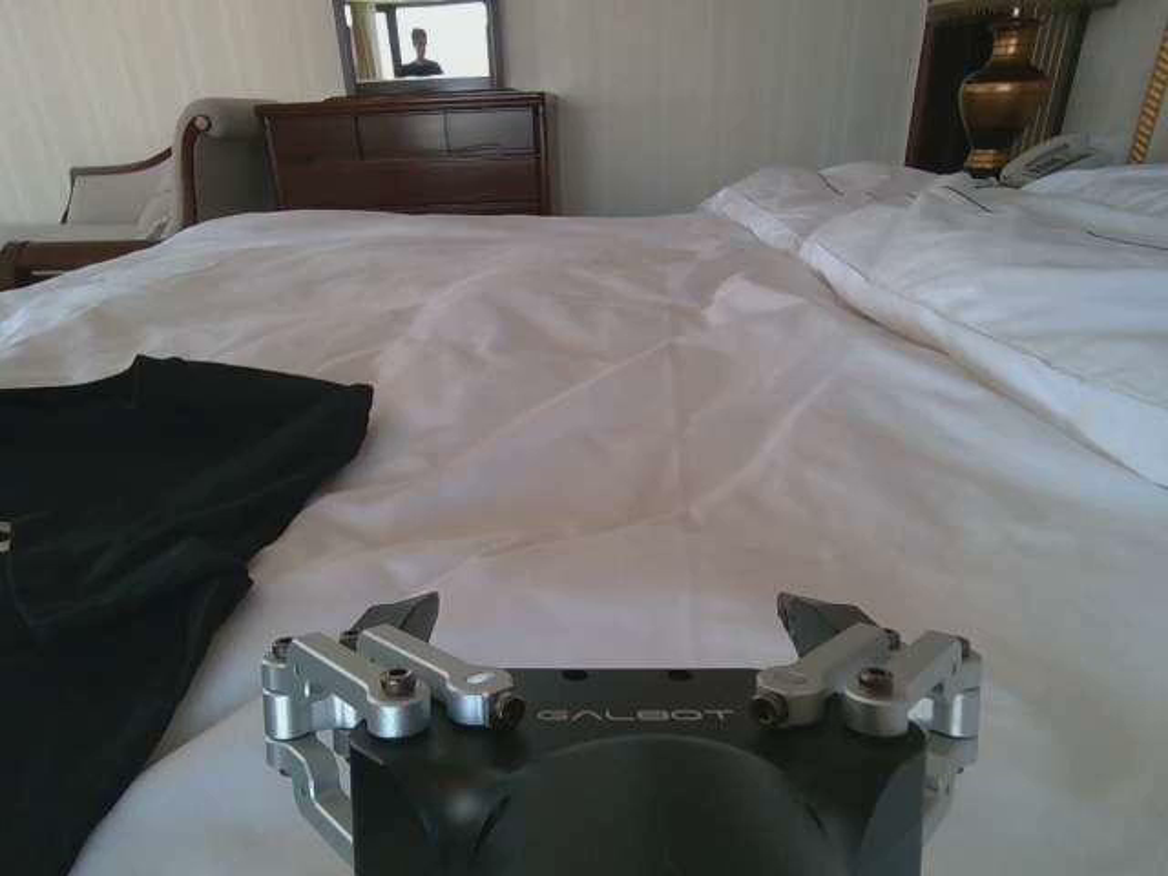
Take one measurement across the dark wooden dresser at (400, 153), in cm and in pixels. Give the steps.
Actual span ≈ 113.3 cm
Opposite edges: (269, 153), (548, 153)
Span in pixels = 548 - 269 = 279 px
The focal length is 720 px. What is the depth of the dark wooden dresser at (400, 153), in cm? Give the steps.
Distance = focal length × actual span / span in pixels = 720 × 113.3 / 279 = 292.4 cm
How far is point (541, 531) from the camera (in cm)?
38.3
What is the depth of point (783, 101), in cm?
309.8
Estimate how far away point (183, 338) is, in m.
0.701
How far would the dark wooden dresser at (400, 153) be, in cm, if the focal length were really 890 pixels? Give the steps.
Distance = focal length × actual span / span in pixels = 890 × 113.3 / 279 = 361.4 cm
